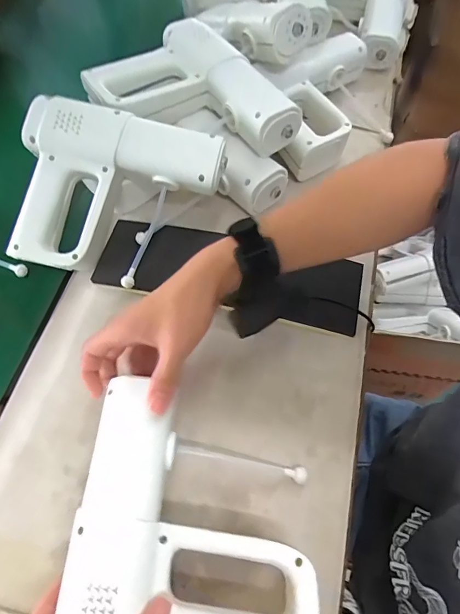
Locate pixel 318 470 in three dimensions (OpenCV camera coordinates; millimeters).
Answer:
(82, 150, 375)

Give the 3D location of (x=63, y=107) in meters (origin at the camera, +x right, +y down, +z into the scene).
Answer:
(-0.174, -0.208, 0.425)

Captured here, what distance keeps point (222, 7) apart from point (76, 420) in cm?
56.8

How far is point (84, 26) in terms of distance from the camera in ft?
3.70

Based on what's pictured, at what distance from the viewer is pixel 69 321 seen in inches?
17.46

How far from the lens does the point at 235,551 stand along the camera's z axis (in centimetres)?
30.1

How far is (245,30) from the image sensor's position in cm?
51.2

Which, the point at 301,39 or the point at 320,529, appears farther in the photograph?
the point at 301,39

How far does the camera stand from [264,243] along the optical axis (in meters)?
0.33

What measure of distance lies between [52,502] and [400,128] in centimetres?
149.9

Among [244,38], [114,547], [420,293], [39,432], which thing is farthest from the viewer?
[420,293]

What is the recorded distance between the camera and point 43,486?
1.220 ft

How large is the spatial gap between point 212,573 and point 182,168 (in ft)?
1.27

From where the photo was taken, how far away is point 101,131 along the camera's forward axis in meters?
0.43

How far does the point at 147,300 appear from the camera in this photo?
31.8 centimetres

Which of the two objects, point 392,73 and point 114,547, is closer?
point 114,547

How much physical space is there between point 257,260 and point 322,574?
0.876 feet

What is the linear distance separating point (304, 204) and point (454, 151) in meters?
0.12

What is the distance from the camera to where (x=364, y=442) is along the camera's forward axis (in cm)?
50.9

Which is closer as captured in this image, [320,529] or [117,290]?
[320,529]

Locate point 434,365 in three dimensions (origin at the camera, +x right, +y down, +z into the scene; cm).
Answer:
(44.6, 12.7, 88.6)

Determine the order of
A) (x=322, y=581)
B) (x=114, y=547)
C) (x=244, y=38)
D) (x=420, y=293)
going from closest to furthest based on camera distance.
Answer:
1. (x=114, y=547)
2. (x=322, y=581)
3. (x=244, y=38)
4. (x=420, y=293)

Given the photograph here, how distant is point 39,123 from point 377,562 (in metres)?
0.58
